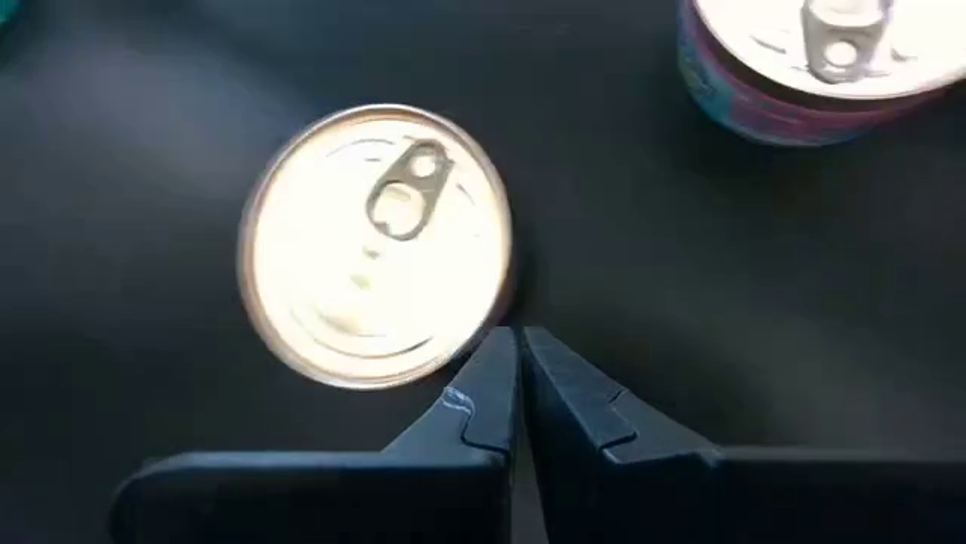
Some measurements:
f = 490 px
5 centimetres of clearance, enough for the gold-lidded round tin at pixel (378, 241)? no
